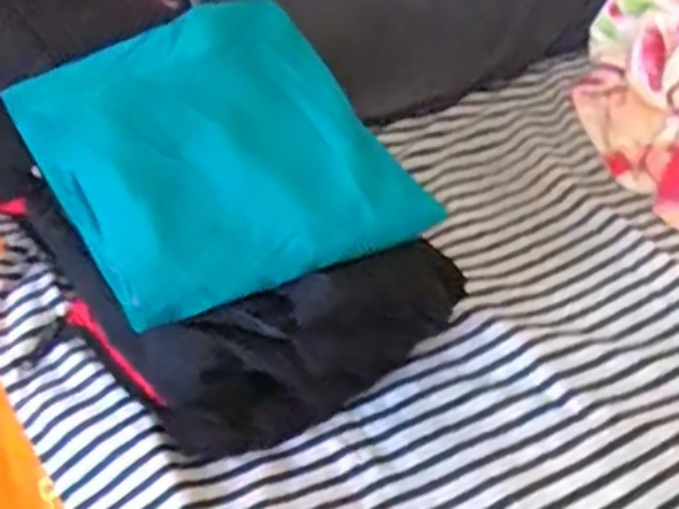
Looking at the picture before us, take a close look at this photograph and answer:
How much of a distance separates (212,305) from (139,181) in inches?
4.08

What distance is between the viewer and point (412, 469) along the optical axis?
69.8cm

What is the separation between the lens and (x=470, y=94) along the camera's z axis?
110.8 cm

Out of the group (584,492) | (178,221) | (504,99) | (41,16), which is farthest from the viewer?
(504,99)

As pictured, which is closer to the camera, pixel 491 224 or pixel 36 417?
pixel 36 417

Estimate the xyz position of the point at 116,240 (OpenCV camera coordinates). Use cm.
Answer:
(-15.6, -1.0, 63.1)

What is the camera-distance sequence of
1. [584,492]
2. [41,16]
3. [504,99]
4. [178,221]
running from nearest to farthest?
[178,221] → [584,492] → [41,16] → [504,99]

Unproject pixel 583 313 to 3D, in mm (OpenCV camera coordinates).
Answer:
(221, 54, 853)

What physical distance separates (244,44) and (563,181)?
439 millimetres

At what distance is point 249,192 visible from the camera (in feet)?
2.123

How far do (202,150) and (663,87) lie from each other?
599 millimetres

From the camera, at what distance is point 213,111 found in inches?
26.60

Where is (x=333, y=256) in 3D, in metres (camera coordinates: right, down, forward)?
(-0.005, 0.002, 0.673)

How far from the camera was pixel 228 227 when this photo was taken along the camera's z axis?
2.082 feet

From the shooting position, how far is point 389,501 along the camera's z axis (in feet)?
2.199

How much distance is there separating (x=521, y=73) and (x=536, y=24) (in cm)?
5.9

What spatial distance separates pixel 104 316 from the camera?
763 millimetres

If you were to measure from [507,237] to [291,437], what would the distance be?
1.126 feet

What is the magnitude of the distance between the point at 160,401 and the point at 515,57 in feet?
2.188

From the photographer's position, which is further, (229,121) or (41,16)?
(41,16)

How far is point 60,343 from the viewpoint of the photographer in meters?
0.764

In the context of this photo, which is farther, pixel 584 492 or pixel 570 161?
pixel 570 161

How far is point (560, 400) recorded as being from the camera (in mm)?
760
